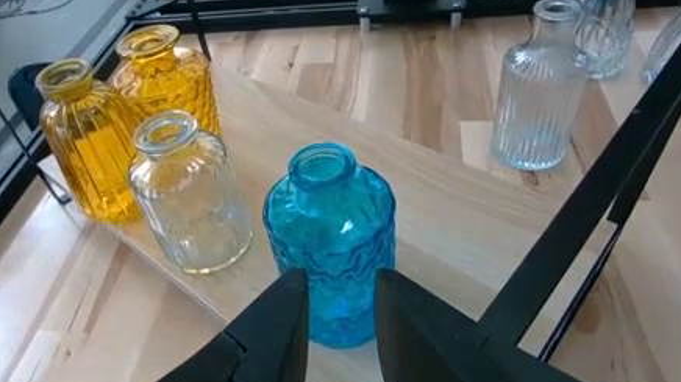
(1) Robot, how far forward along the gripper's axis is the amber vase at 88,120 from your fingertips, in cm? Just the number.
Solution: 23
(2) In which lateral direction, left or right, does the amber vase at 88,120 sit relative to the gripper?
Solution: left
